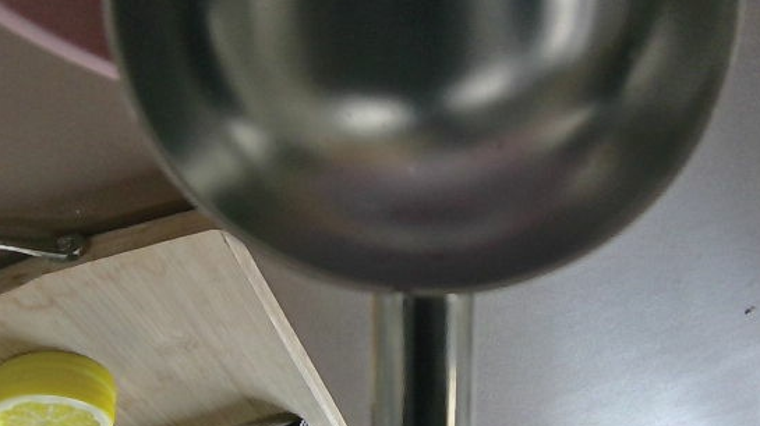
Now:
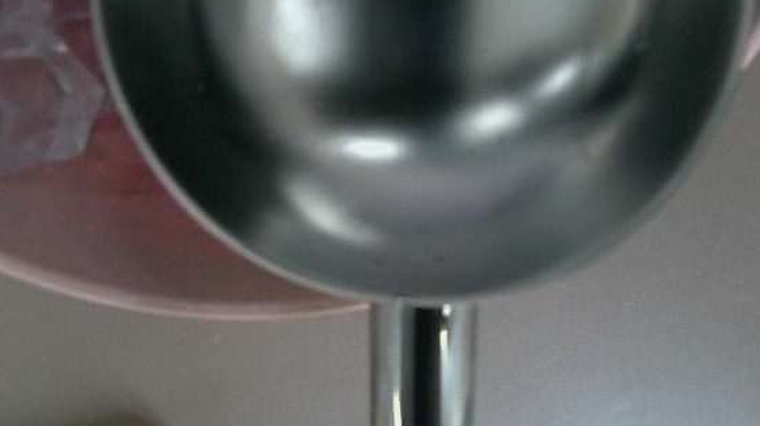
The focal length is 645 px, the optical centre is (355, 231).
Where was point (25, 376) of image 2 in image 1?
[59, 141]
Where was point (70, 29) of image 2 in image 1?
out of view
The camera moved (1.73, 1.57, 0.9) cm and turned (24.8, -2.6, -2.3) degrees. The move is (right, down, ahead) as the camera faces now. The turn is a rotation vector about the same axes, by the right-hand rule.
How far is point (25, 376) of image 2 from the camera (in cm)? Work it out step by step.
In image 1: (59, 141)
Lens distortion: small
Without the rotation = (59, 141) rotated by (-24.8, 2.6, 2.3) degrees = (84, 414)
Shift in x = 84 - 25 = 59 px
Pixels from centre = 84 - 355 = -271 px
Depth = (focal length * move right - pixels from centre * move ahead) / shift = (645 * 1.73 - (-271) * 0.9) / 59 = (1115.85 - (-243.9)) / 59 = 1359.75 / 59 = 23.0 cm
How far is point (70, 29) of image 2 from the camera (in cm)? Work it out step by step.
In image 1: out of view, so can't triangulate
Depth: about 15.1 cm
